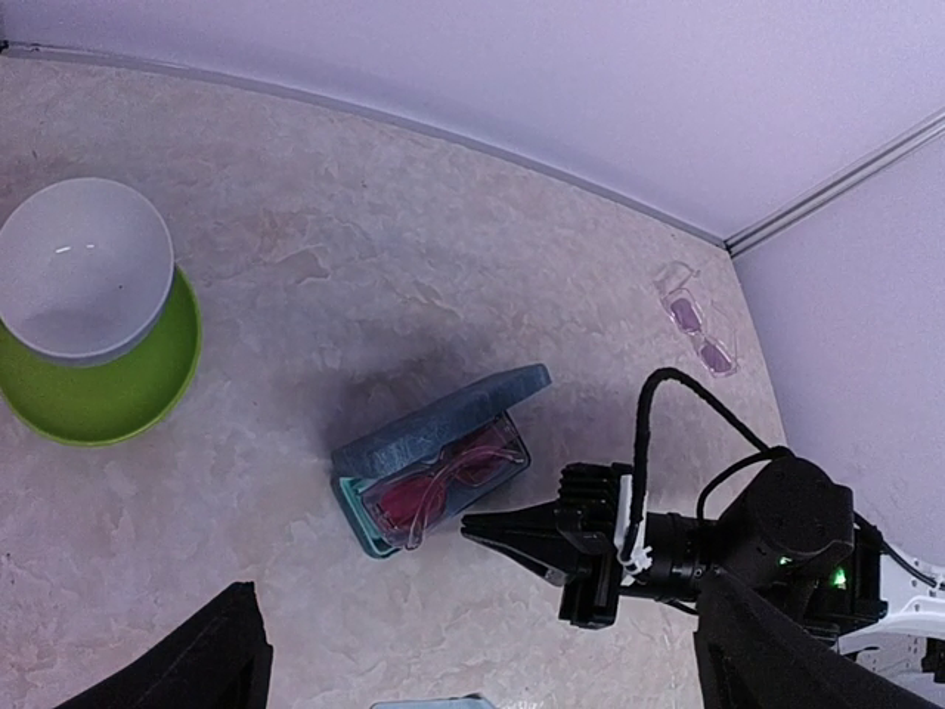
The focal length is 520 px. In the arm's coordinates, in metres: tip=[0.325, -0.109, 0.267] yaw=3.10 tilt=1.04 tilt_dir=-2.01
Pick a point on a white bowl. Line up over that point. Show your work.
White bowl: at (86, 250)
Where the gripper would land: (255, 591)
Gap right in the image ≈ -0.154 m
Gap up in the image ≈ 0.189 m
Image right, in the arm's axes = (cos(yaw), sin(yaw)) = (cos(3.10), sin(3.10)) = (-0.999, 0.042)
Image up, in the arm's axes = (-sin(yaw), cos(yaw)) = (-0.042, -0.999)
Move = gap right × image right + gap up × image up = -0.154 × (-0.999, 0.042) + 0.189 × (-0.042, -0.999) = (0.146, -0.195) m
Target = tip + move = (0.325, -0.109) + (0.146, -0.195) = (0.471, -0.304) m
Distance to move = √(0.146² + (-0.195)²) = 0.244 m
Already lined up (within 0.02 m)? 0.244 ≥ 0.02, so no
